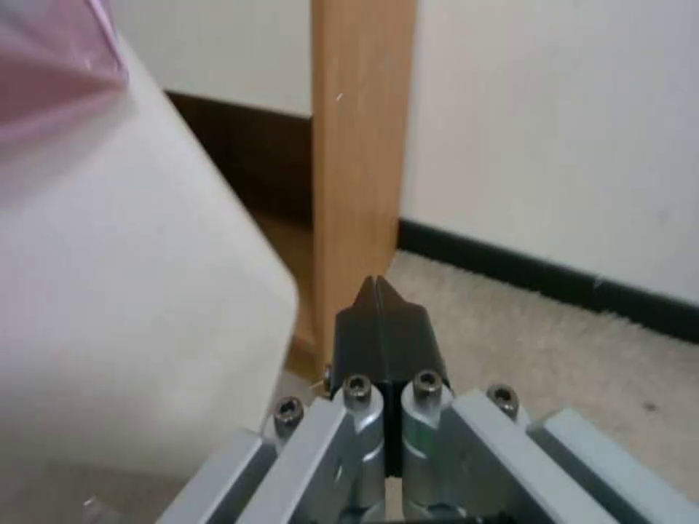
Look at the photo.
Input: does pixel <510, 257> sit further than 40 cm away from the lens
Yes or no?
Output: Yes
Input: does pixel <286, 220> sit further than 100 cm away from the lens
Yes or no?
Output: No
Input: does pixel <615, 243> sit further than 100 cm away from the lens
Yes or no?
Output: No
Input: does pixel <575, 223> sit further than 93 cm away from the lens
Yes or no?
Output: No
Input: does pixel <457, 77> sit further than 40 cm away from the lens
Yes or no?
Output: Yes
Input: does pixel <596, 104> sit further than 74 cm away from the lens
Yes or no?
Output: No
